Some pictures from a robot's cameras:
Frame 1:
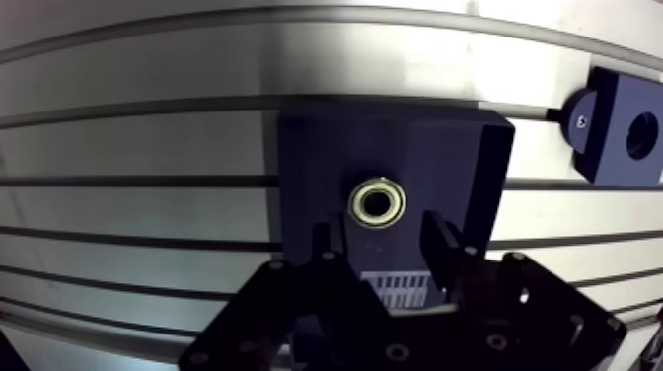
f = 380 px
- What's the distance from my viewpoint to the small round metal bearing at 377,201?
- Around 22.1 cm.
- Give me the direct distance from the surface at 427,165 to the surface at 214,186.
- Around 13.3 cm.
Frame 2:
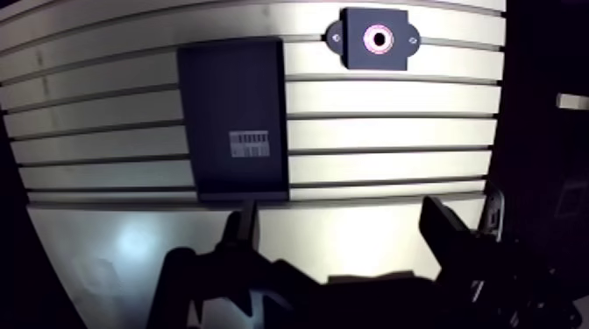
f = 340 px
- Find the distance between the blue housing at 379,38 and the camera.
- Around 36.0 cm.
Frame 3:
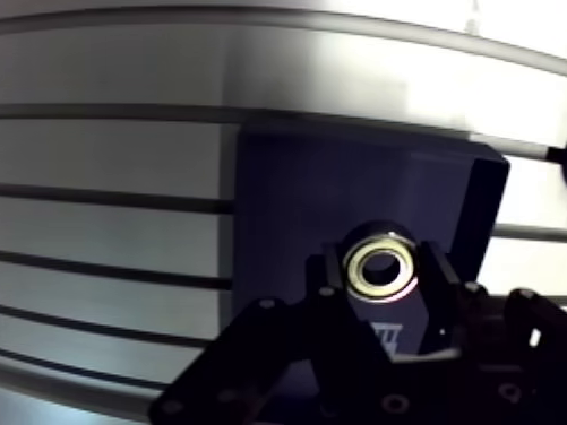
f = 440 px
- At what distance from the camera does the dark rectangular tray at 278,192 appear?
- Around 21.7 cm.
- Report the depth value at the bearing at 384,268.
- Around 18.2 cm.
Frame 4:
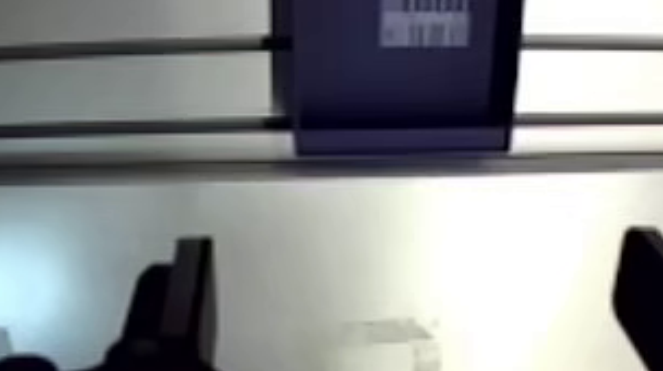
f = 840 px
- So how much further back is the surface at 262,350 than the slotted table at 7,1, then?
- Around 11.6 cm.
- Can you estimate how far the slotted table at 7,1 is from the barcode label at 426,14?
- Around 23.9 cm.
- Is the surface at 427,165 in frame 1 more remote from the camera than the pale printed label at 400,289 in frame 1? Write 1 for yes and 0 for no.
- 0
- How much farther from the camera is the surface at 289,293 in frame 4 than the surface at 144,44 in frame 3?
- 34.4 cm.
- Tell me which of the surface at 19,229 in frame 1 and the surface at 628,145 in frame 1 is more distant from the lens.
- The surface at 19,229 in frame 1.
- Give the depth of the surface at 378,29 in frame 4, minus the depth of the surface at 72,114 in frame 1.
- 24.6 cm.
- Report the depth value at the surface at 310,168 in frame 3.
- Around 21.2 cm.
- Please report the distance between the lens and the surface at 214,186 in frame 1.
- Around 23.6 cm.
